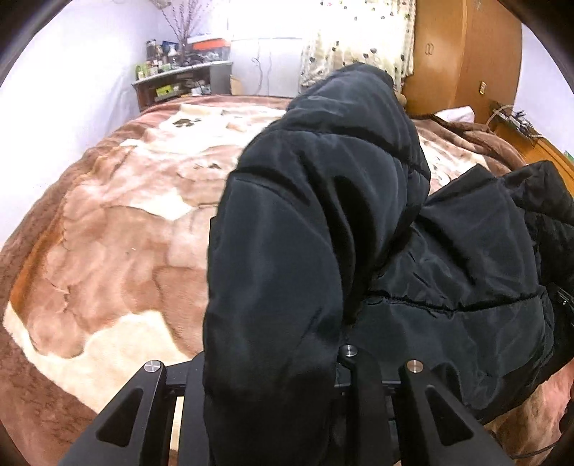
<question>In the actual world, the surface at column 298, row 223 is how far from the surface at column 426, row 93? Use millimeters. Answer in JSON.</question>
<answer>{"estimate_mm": 1735}</answer>
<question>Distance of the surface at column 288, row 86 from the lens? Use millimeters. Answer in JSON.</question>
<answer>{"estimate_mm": 1500}</answer>
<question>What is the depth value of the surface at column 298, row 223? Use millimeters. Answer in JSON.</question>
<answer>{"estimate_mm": 79}</answer>
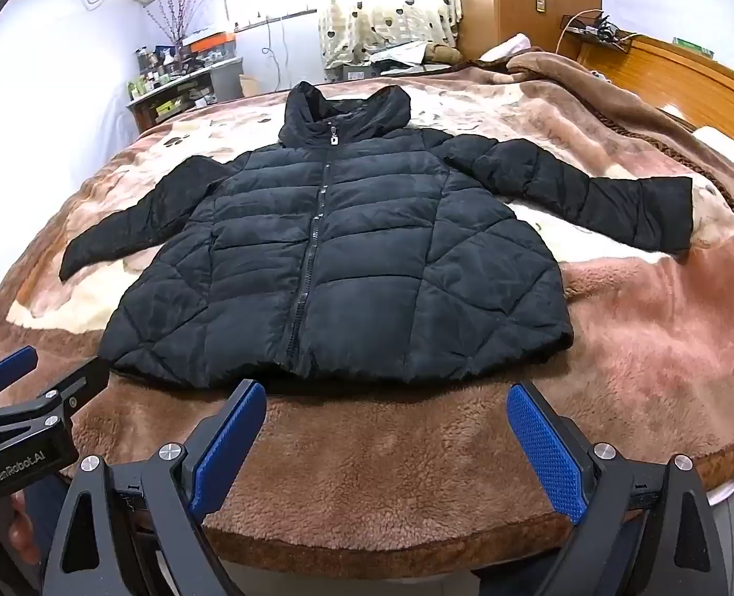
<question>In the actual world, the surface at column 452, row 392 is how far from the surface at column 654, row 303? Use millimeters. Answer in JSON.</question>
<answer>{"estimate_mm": 283}</answer>
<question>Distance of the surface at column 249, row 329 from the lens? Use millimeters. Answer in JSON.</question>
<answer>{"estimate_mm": 270}</answer>
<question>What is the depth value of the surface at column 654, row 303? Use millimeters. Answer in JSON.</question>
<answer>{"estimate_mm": 267}</answer>
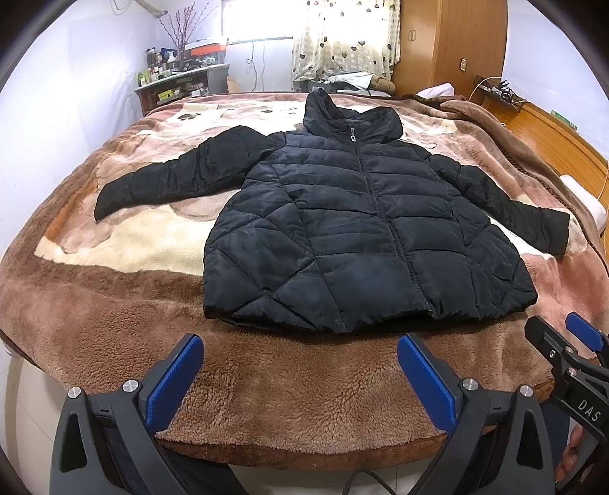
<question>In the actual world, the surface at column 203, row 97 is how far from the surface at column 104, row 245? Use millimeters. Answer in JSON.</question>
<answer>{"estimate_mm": 1178}</answer>
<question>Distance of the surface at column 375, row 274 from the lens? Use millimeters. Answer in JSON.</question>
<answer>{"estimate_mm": 259}</answer>
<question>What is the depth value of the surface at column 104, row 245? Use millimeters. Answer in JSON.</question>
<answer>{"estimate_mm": 334}</answer>
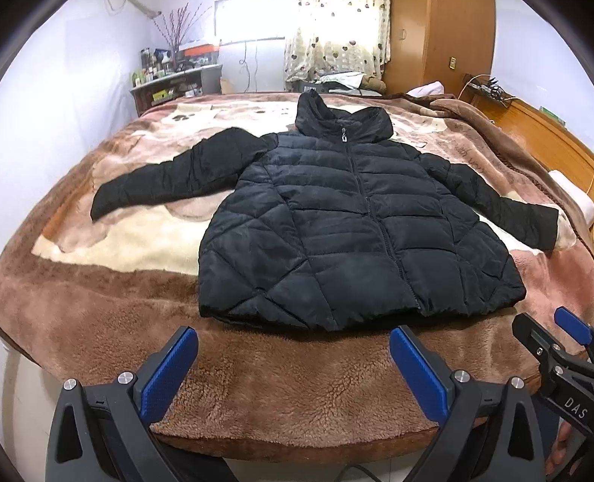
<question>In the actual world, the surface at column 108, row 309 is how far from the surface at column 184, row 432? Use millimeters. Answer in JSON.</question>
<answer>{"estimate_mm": 192}</answer>
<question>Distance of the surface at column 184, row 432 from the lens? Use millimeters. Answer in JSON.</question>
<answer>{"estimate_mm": 150}</answer>
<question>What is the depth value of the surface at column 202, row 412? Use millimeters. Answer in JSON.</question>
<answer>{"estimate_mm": 168}</answer>
